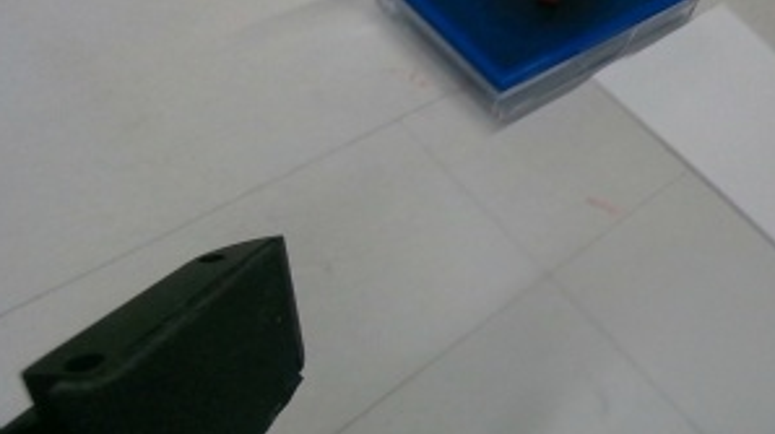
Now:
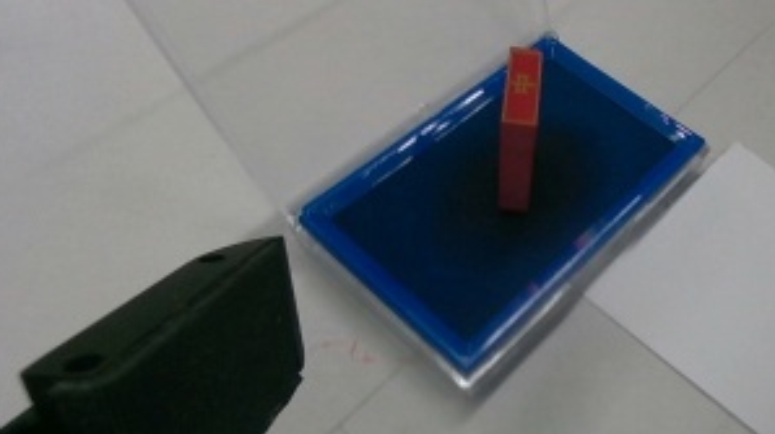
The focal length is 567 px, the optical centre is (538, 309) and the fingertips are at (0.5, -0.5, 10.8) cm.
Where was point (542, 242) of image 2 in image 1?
[564, 28]
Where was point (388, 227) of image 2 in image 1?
out of view
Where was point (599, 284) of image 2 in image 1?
[605, 72]
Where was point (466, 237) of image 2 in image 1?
[509, 12]
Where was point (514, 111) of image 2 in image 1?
out of view
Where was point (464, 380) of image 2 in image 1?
[498, 94]
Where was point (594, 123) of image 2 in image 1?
out of view
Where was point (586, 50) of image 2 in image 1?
out of view
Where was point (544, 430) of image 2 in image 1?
[552, 149]
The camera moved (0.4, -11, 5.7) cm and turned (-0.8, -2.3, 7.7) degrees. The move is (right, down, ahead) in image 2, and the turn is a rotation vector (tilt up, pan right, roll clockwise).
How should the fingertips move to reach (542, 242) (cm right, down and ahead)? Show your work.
Match in image 1: (564, 28)
Lens distortion: small
With the camera's turn undone = (564, 28) rotated by (0.8, 2.3, -7.7) degrees = (548, 15)
Shift in y = 15 - 242 = -227 px
Pixels from centre = 15 - 309 = -294 px
Depth = (focal length × move down - pixels from centre × move ahead) / shift = (567 × (-11) - (-294) × 5.7) / (-227) = (-6237 - (-1675.8)) / (-227) = -4561.2 / (-227) = 20.1 cm
Right of the camera = (x - centre x) × depth / focal length = (542 - 538) × 20.1 / 567 = 0.1 cm
Down from the camera = (y - centre y) × depth / focal length = (242 - 309) × 20.1 / 567 = -2.4 cm
Offset = (right, down, depth) - fingertips = (0.1, -2.4, 20.1) - (0.5, -0.5, 10.8) = (-0.4, -1.9, 9.3) cm
Between the fingers? no
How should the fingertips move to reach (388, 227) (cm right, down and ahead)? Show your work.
Match in image 1: out of view, so can't triangulate
Estimated depth ≈ 19.4 cm
Right of the camera = (x - centre x) × depth / focal length = (388 - 538) × 19.4 / 567 = -5.1 cm
Down from the camera = (y - centre y) × depth / focal length = (227 - 309) × 19.4 / 567 = -2.8 cm
Offset = (right, down, depth) - fingertips = (-5.1, -2.8, 19.4) - (0.5, -0.5, 10.8) = (-5.6, -2.3, 8.6) cm
Between the fingers? no
